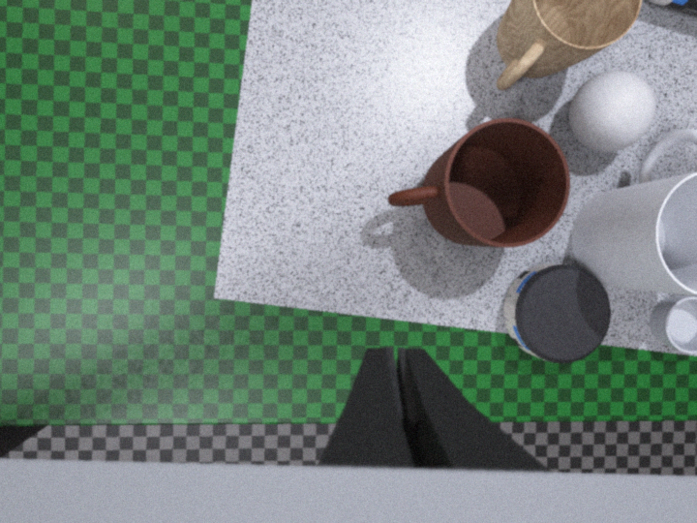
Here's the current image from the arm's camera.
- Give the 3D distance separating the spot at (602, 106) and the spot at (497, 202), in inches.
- 4.4 inches.
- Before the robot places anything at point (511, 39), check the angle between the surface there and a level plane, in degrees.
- 84°.
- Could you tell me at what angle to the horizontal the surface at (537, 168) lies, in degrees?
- 88°.
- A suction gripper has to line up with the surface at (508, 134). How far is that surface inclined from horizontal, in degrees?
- 89°.
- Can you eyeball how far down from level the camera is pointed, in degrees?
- 85°.
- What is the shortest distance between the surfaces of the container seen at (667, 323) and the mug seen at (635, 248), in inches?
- 0.9 inches.
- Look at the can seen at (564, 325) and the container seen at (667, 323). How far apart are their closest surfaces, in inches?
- 2.1 inches.
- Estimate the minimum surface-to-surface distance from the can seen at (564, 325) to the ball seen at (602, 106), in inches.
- 4.0 inches.
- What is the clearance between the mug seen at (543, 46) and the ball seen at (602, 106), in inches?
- 0.7 inches.
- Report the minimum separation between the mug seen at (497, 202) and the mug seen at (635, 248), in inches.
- 2.0 inches.
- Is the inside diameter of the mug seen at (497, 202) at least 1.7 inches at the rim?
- Yes.
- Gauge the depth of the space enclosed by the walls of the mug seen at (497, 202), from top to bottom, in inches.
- 3.2 inches.
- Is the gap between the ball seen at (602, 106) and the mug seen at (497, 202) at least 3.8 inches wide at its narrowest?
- No.
